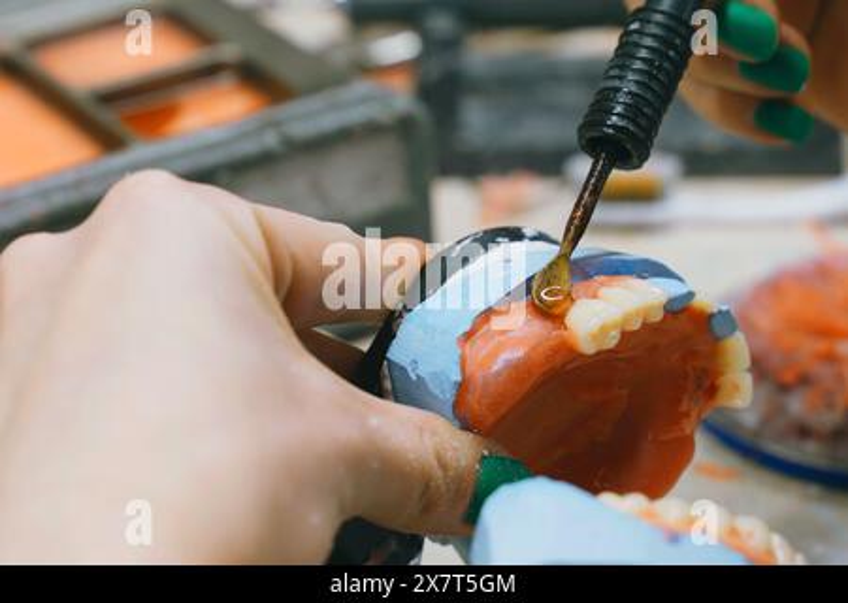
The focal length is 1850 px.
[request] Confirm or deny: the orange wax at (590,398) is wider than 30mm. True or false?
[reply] true
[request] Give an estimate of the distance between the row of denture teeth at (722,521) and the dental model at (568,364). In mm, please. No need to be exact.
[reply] 37mm
